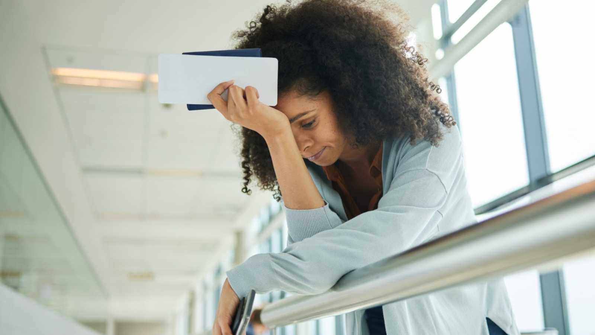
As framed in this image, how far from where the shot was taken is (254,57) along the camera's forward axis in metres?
1.17

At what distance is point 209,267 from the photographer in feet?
48.0

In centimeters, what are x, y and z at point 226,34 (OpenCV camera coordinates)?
(-62, -117, 503)

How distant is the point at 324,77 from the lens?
1392 millimetres

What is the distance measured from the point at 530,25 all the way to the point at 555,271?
61.1 inches

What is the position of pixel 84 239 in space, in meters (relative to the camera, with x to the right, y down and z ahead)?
(-4.29, 1.46, 11.61)

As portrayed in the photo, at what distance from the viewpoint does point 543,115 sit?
3.47 metres

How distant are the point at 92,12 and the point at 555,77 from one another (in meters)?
3.48

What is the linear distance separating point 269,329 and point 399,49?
0.76m

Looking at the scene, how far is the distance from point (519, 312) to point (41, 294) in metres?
4.86

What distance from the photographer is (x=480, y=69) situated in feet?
13.8

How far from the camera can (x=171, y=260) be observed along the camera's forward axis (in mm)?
13867

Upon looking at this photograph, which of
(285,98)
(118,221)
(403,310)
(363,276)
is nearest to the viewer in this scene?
(363,276)

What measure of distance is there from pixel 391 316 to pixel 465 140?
11.7 ft

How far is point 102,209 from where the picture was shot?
974 centimetres

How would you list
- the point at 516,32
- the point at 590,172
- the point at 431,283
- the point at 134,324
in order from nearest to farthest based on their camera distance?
the point at 431,283, the point at 590,172, the point at 516,32, the point at 134,324

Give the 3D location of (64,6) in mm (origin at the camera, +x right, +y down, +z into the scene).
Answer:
(-1848, -1277, 4559)

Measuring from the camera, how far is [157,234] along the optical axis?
11312mm

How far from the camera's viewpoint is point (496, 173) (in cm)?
391

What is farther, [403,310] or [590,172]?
[590,172]

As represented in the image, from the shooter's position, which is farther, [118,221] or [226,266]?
[226,266]

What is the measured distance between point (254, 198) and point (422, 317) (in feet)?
26.8

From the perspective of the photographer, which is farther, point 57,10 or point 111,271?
point 111,271
